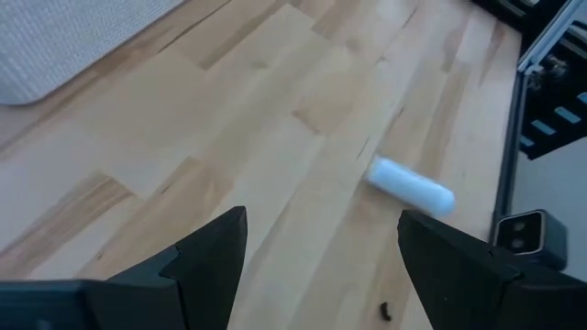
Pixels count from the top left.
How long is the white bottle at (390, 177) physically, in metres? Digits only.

0.082

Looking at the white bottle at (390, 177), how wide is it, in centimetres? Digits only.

2.7

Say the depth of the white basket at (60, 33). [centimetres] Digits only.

20.7

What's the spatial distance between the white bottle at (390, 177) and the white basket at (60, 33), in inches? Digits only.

10.8

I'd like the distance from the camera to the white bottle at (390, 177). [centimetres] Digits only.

25.9

